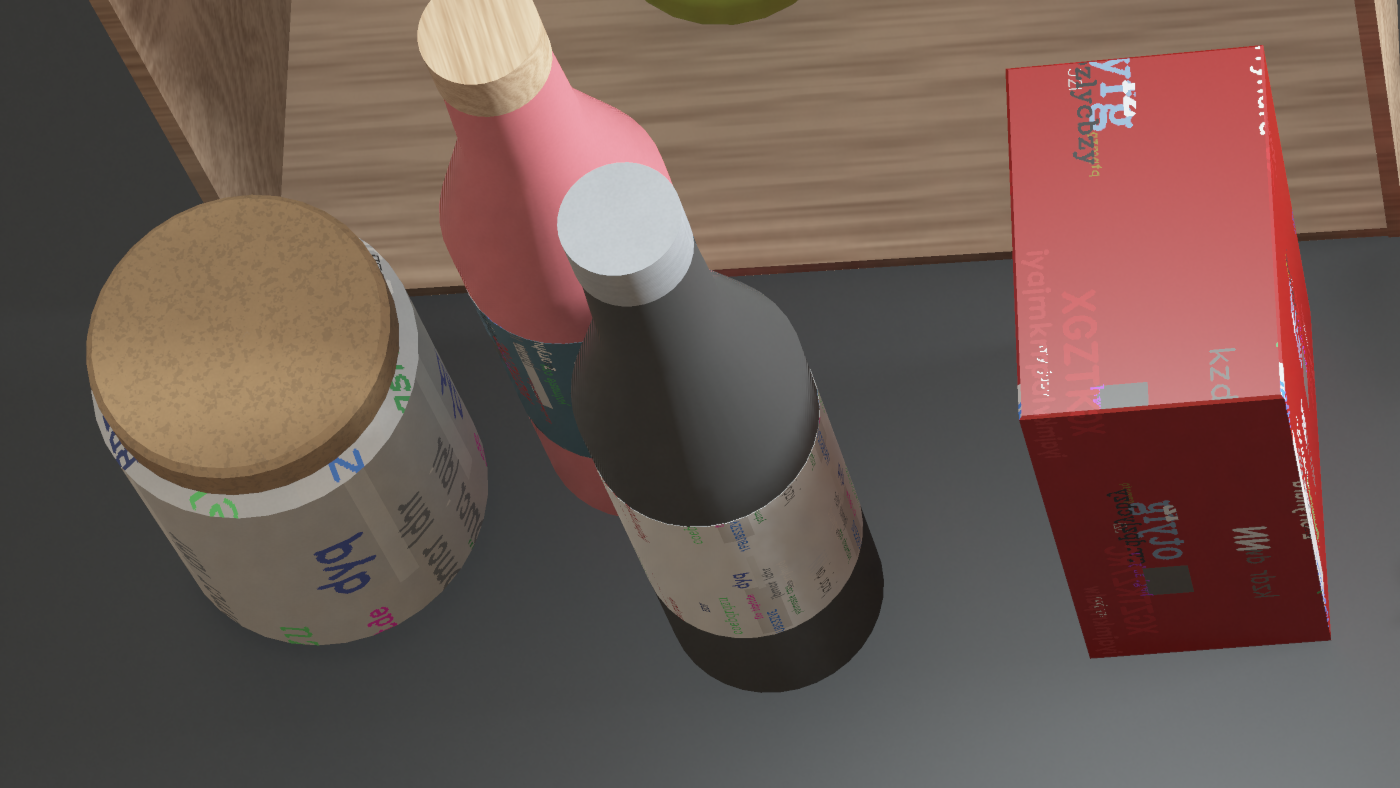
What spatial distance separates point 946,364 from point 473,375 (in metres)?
0.134

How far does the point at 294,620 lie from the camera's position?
1.535 m

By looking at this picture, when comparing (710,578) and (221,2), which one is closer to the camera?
(710,578)

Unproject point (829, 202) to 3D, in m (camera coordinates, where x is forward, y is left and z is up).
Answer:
(1.581, -0.036, 0.054)

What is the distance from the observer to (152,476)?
1476 millimetres

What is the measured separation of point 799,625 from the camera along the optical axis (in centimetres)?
149.1

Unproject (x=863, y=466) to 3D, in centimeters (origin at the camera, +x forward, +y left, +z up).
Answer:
(155.1, -4.5, -2.0)

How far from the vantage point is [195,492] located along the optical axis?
4.827 ft

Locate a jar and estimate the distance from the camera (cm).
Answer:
(286,419), 145.8 cm

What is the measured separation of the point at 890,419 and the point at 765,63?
0.117 m

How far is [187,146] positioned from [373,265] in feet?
0.242

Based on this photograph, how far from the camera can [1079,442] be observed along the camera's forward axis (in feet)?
4.548

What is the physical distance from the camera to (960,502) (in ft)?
5.056

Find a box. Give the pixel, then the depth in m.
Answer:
(1167, 351), 1.374 m

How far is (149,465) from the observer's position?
1467 mm

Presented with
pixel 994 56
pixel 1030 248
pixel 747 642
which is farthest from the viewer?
pixel 994 56

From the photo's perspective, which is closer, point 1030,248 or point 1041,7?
point 1030,248

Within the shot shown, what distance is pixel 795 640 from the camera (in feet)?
4.915

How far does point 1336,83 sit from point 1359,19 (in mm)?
131
